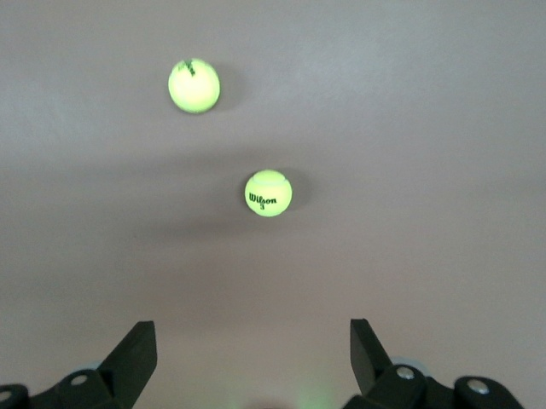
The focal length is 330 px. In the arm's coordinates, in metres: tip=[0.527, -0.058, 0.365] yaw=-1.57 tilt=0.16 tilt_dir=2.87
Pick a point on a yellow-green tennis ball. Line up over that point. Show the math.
Yellow-green tennis ball: at (194, 83)
Where the gripper would land: (274, 190)
Error right in the image ≈ -0.100 m
Error up in the image ≈ 0.142 m
Image right, in the arm's axes = (cos(yaw), sin(yaw)) = (cos(-1.57), sin(-1.57)) = (0.001, -1.000)
Image up, in the arm's axes = (-sin(yaw), cos(yaw)) = (1.000, 0.001)
Move = error right · image right + error up · image up = -0.100 · (0.001, -1.000) + 0.142 · (1.000, 0.001) = (0.142, 0.100) m
New position = tip + move = (0.527, -0.058) + (0.142, 0.100) = (0.669, 0.042) m
Length of the move = √(0.142² + 0.100²) = 0.174 m
Lined up before the move (within 0.02 m)? 0.174 ≥ 0.02, so no
